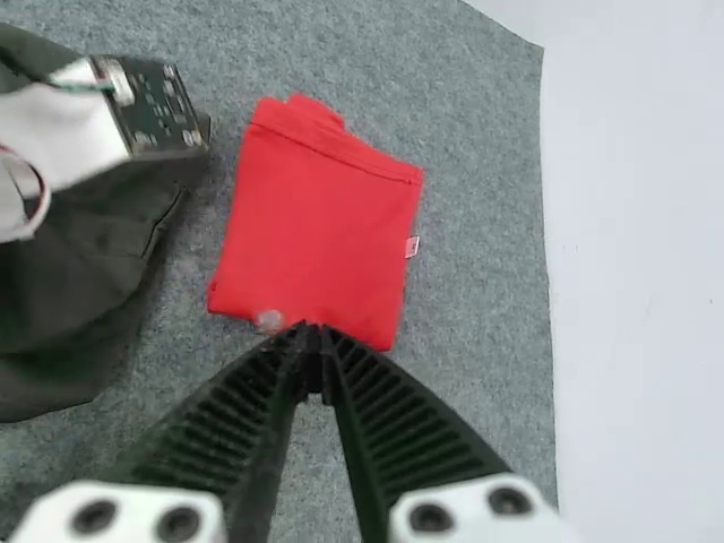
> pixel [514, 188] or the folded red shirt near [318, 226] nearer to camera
the folded red shirt near [318, 226]
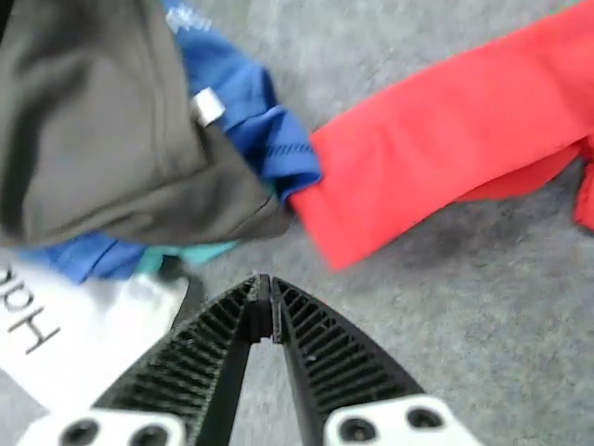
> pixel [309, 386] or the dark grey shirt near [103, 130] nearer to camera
pixel [309, 386]
